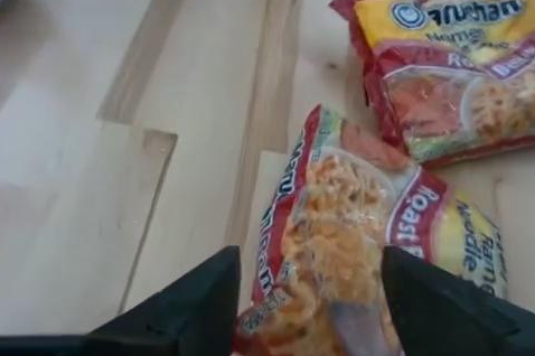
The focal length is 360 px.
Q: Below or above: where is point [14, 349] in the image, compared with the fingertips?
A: below
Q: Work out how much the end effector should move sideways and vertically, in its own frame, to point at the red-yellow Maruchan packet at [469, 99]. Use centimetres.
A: right: 9.1 / up: 3.9
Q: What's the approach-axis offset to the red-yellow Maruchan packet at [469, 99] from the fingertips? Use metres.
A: 0.103
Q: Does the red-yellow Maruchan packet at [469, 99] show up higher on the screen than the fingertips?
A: yes
